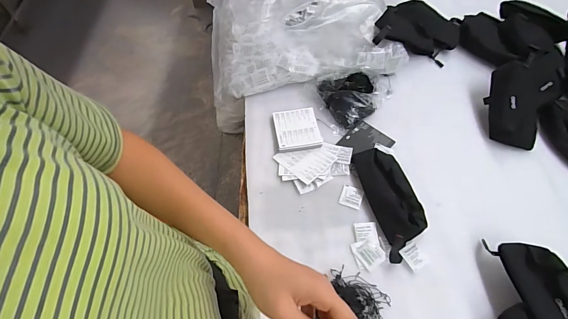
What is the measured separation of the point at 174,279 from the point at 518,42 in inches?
36.75

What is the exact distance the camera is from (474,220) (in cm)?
59.2

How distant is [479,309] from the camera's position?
50.6cm

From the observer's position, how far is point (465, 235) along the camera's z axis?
57.5 centimetres

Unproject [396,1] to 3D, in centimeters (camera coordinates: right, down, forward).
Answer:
(30.8, -43.6, 88.3)

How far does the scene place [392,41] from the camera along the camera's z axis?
0.732 m

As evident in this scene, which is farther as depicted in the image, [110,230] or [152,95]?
[152,95]

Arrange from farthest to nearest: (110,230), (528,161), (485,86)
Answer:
(485,86) > (528,161) > (110,230)

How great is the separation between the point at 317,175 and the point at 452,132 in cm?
32.9

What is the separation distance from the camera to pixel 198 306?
1.018ft

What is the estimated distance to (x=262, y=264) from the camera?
30.7 centimetres

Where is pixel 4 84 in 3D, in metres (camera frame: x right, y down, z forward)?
(-0.180, -0.049, 0.207)

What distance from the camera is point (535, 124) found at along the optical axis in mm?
665

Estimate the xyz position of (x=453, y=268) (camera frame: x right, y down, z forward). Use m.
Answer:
(0.284, 0.183, 0.540)

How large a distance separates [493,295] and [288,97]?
53.7cm

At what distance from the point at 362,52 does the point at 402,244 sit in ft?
1.415

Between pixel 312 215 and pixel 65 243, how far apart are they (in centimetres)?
44.2

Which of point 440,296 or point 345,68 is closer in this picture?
point 440,296

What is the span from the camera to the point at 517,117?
2.165 ft

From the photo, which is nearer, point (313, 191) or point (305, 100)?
point (313, 191)

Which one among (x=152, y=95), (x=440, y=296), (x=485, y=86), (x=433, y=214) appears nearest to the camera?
(x=440, y=296)

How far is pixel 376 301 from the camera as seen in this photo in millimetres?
511

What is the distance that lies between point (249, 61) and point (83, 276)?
62.6 cm
